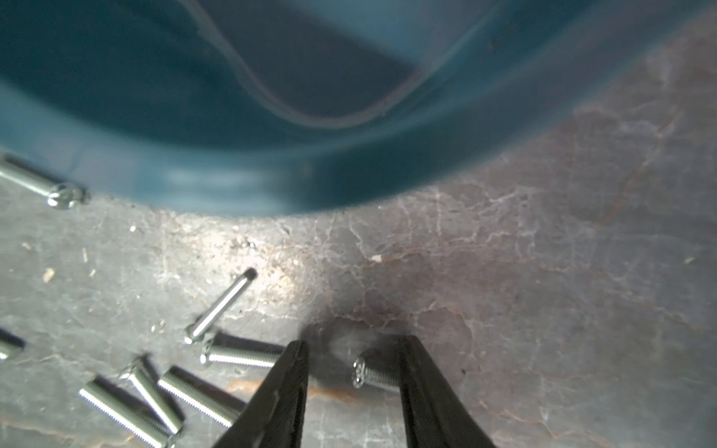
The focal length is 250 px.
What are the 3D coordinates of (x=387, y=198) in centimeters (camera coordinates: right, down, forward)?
(1.3, -0.6, 9.1)

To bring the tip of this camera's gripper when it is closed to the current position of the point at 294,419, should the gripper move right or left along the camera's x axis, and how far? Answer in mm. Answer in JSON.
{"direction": "left", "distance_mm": 20}

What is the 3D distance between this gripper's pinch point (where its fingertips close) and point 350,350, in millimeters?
7

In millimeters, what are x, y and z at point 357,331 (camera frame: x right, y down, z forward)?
(2, 43, 100)

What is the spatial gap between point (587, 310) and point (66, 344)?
0.212m

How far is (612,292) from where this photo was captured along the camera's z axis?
94mm

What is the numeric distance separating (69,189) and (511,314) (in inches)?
6.85

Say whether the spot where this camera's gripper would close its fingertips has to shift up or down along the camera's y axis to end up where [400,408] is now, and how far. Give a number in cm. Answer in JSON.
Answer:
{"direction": "down", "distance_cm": 2.4}

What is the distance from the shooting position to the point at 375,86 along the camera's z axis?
0.082 meters

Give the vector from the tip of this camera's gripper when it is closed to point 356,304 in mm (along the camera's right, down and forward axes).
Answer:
(0, -19, 3)

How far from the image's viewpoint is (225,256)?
9.7 centimetres

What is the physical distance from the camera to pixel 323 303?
0.324 feet

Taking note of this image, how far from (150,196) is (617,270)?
175mm

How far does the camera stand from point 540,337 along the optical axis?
3.84 inches

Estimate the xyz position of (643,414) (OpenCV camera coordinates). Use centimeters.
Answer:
(11.7, 7.5, 10.1)

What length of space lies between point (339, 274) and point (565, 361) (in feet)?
0.312

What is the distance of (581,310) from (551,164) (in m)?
0.054

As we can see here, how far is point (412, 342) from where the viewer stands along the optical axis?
9.0 cm

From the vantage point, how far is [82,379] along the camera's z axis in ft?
0.358

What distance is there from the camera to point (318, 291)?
9.8cm

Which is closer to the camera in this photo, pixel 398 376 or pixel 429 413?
pixel 429 413

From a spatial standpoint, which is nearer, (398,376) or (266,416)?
(266,416)

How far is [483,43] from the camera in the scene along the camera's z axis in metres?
0.079

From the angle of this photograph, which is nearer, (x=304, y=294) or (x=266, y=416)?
(x=266, y=416)
